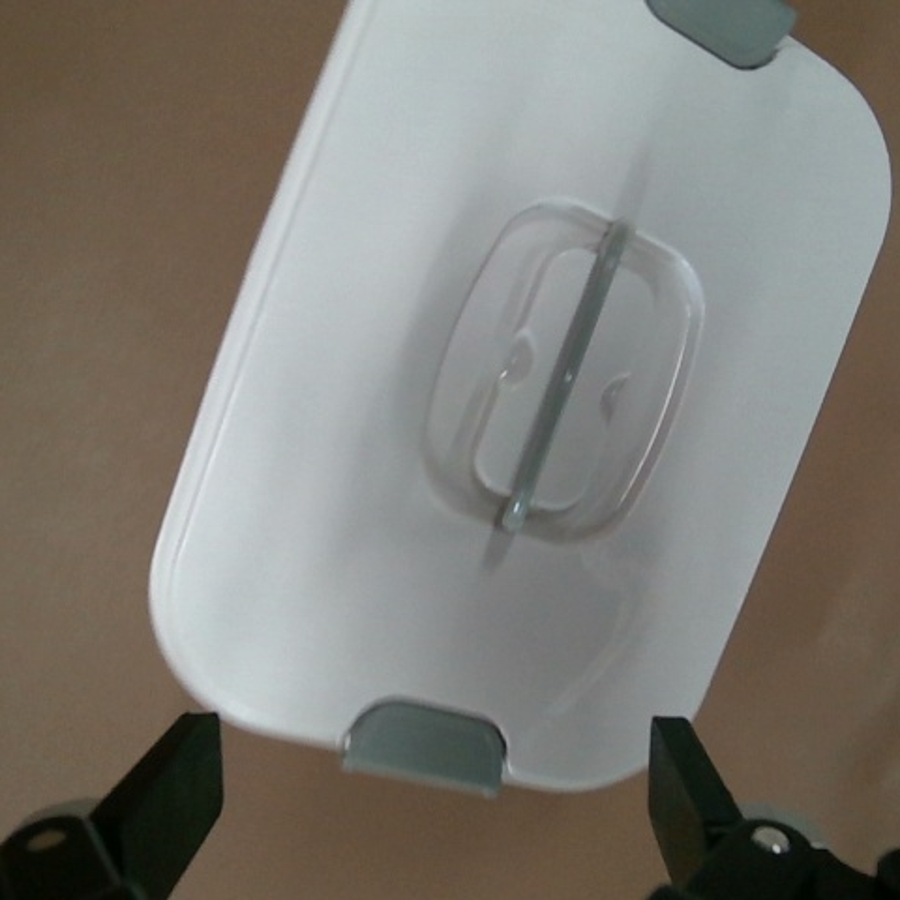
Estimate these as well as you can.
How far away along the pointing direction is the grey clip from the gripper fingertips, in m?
about 0.108 metres
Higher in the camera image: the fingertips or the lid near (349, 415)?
the lid near (349, 415)
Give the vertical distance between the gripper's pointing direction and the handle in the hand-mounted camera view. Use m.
0.076 metres up
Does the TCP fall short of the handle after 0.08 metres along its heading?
yes
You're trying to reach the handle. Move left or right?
right
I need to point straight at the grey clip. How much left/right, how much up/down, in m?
0.013 metres to the left / 0.057 metres down
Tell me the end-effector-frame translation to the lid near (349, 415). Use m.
0.037 metres to the left / 0.069 metres up / 0.099 metres forward
